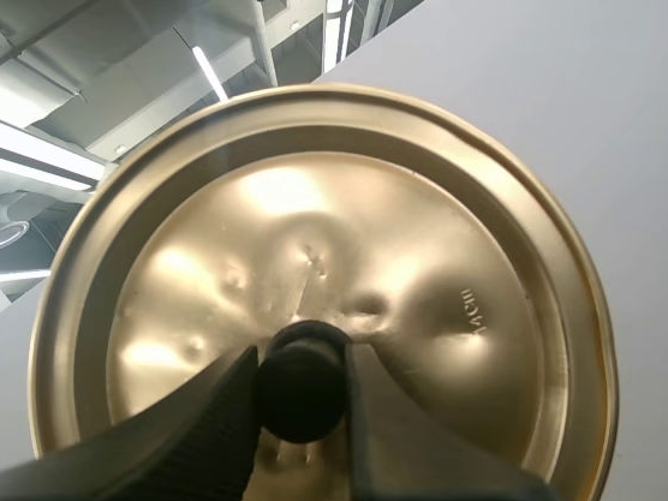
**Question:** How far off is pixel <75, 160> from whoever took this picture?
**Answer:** 198.2 cm.

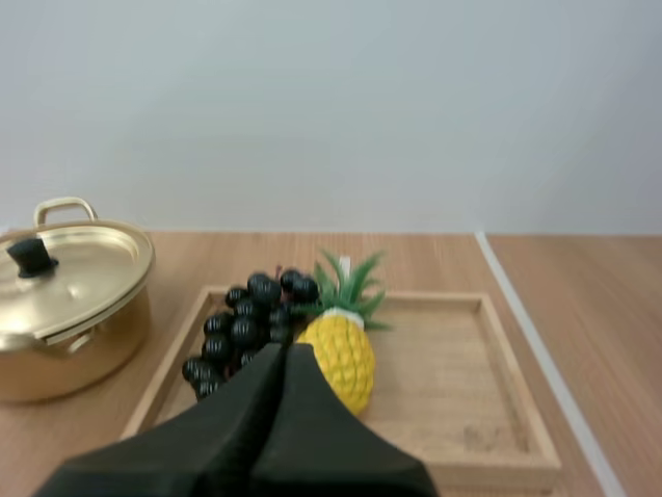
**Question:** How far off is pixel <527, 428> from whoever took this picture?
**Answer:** 25.1 cm.

